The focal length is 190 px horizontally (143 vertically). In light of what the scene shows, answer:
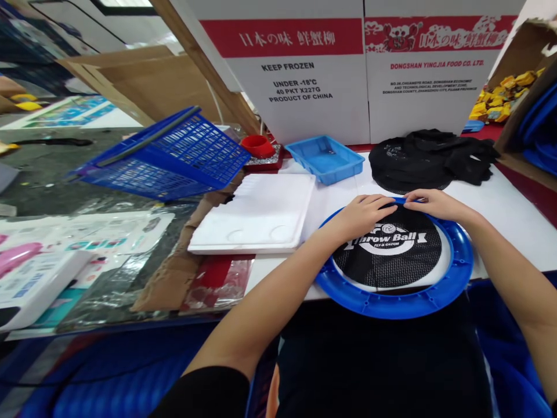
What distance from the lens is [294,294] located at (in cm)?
29.9

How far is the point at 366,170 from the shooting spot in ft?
1.56

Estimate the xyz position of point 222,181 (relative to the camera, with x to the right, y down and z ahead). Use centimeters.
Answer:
(-9.7, -7.3, 46.6)

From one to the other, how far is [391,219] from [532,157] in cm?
48.0

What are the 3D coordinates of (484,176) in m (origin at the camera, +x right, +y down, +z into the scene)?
(0.499, -0.117, 0.314)

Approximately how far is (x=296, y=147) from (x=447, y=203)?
0.44 metres

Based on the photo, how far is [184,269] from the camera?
17.33 inches

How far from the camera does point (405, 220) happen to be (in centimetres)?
33.1

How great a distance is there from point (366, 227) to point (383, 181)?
7.92 inches

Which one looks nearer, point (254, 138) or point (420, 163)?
point (420, 163)

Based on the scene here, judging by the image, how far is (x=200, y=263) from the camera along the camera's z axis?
18.51 inches

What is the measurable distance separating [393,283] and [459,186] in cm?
34.7

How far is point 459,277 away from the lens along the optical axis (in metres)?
0.22

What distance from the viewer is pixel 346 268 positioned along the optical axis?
32.9cm

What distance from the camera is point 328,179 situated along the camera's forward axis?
462 millimetres

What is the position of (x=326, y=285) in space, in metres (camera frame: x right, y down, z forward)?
(0.070, 0.164, 0.309)

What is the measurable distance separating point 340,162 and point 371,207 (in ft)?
0.87

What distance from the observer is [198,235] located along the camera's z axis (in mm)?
453

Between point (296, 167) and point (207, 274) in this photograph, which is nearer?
point (207, 274)

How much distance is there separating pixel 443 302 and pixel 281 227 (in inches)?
12.75

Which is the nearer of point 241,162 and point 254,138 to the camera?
point 241,162
